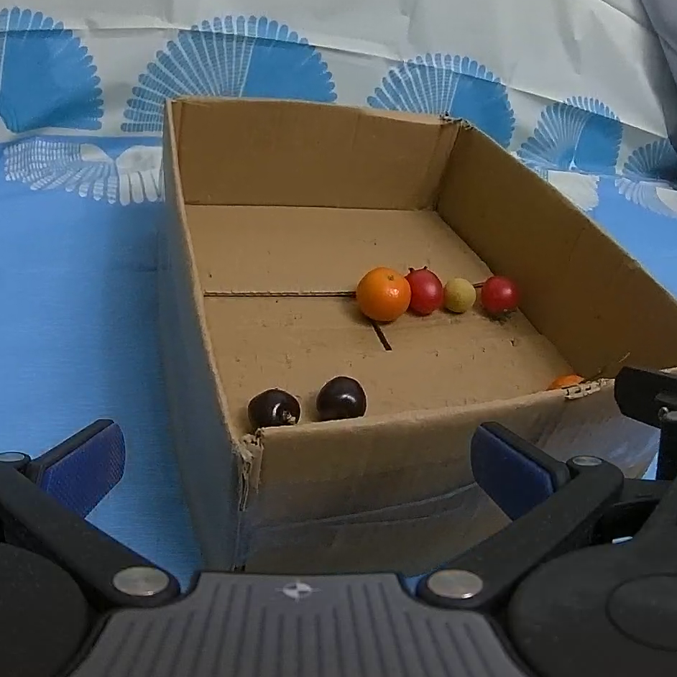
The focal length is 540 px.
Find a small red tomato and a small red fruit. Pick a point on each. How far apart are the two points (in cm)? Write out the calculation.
Small red tomato: pixel (497, 295), depth ≈ 40.2 cm
Small red fruit: pixel (425, 285), depth ≈ 39.4 cm
Offset across the image ≈ 6.2 cm
Depth offset = 40.2 - 39.4 = 0.8 cm
Straight-line distance = sqrt(offset across the image^2 + depth offset^2) = sqrt(6.2^2 + 0.8^2) = 6.3 cm
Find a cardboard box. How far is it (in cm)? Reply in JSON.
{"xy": [286, 200], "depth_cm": 49.9}
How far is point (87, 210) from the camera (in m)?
0.489
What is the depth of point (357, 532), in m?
0.201
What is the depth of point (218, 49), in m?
0.593
